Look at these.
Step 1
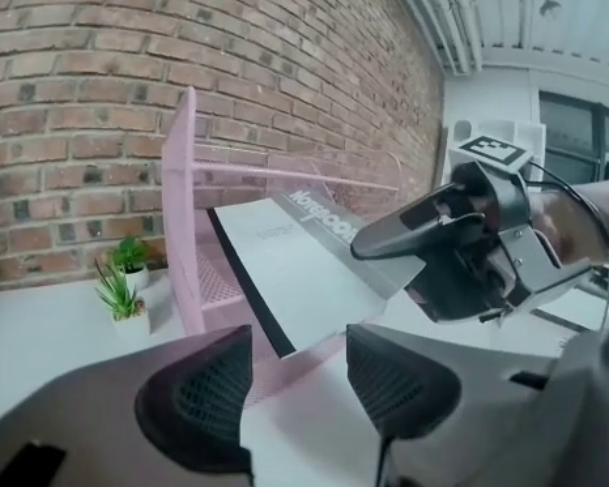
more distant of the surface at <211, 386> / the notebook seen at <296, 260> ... the notebook seen at <296, 260>
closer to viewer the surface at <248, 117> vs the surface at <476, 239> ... the surface at <476, 239>
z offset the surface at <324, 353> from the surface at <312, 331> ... 16 centimeters
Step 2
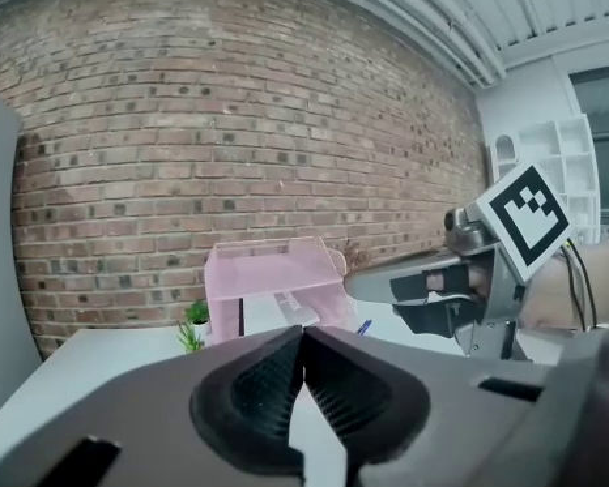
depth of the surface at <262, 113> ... 62 centimeters
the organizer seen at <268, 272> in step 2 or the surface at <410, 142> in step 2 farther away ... the surface at <410, 142> in step 2
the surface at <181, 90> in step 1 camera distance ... 32 centimeters
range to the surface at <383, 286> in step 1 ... 13 centimeters
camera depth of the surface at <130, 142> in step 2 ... 45 centimeters
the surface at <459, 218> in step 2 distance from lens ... 15 centimeters
